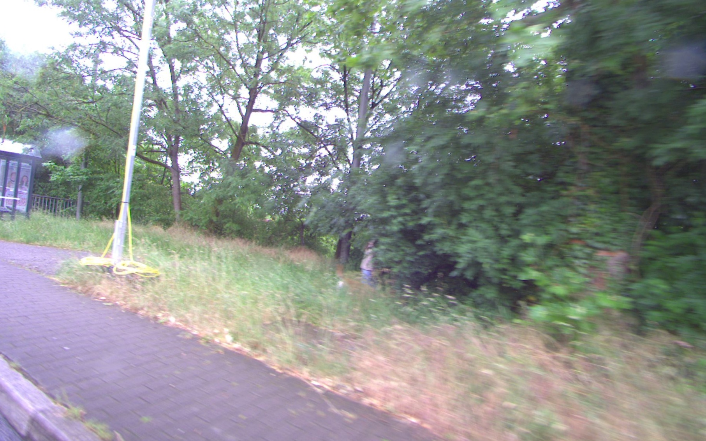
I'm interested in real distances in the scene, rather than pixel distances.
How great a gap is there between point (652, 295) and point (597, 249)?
593 mm

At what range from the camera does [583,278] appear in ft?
12.7

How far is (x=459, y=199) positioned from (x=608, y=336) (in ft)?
6.15

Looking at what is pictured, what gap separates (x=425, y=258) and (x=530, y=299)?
1699 millimetres

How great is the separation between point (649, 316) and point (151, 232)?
1397 centimetres

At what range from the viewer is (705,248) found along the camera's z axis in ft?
11.1

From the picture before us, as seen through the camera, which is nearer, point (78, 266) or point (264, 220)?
point (78, 266)

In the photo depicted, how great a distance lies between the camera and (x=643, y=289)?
11.5 feet

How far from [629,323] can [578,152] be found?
1691 millimetres

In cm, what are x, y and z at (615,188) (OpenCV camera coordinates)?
(259, -30, 384)

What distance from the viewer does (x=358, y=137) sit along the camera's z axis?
15.7 ft

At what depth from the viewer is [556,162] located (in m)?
5.37

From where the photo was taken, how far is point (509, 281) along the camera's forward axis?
13.2 ft

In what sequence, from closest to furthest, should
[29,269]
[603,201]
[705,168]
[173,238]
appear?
[705,168]
[603,201]
[29,269]
[173,238]

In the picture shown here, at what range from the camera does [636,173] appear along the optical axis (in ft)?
12.5

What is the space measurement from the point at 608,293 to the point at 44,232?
1336 cm

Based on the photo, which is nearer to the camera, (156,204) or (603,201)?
(603,201)

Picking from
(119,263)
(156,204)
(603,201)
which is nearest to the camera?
(603,201)

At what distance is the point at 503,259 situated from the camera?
4.05 m

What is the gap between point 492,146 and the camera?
3930 mm

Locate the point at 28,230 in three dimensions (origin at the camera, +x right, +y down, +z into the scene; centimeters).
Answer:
(-885, 27, 1038)

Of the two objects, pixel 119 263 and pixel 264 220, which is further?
pixel 264 220

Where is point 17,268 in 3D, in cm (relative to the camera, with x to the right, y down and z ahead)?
(-587, 81, 663)
